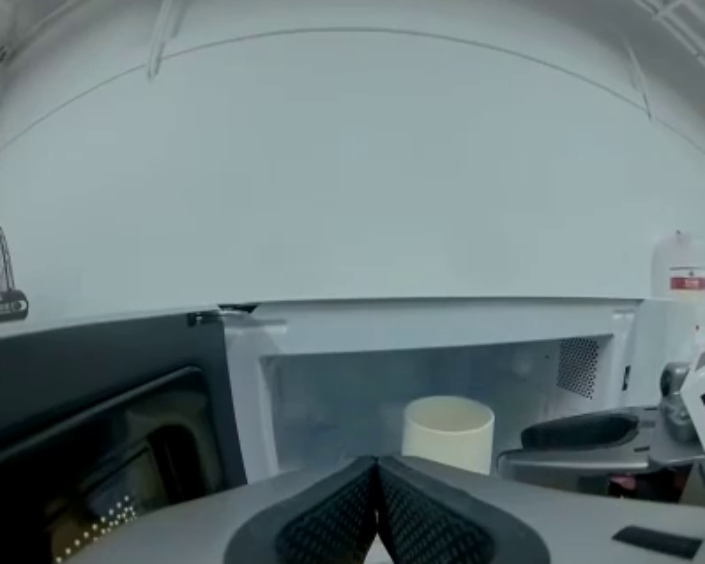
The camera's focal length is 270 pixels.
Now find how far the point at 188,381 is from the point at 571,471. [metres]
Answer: about 0.192 metres
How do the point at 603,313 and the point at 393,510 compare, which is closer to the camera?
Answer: the point at 393,510
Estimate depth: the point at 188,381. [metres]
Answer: about 0.093 metres
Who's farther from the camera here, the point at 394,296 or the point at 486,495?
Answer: the point at 394,296
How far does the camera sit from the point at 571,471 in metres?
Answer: about 0.093 metres
